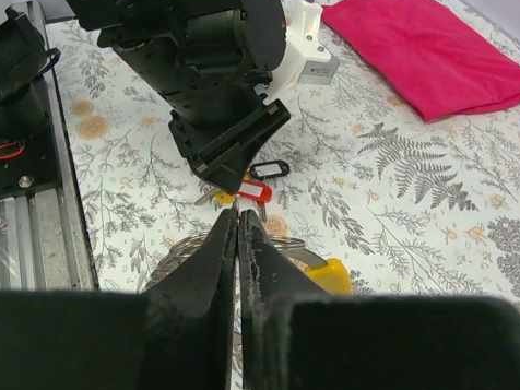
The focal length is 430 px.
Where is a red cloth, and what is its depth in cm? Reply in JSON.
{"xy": [436, 60], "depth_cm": 61.8}
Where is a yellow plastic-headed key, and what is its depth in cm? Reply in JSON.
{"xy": [339, 284], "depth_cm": 18.6}
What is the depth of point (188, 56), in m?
0.282
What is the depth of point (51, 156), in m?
0.481
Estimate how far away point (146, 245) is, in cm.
42.6
